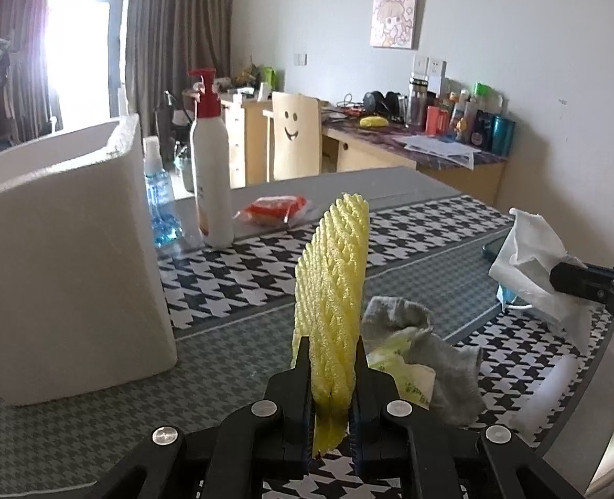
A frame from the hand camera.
Can you tell how far the surface at (x=75, y=97) is from the camera, in m?
Answer: 2.59
What's the range from the camera to the surface at (x=158, y=96), in m?
Answer: 2.98
How far is the surface at (x=227, y=21) to the surface at (x=244, y=61), in m?
Answer: 0.74
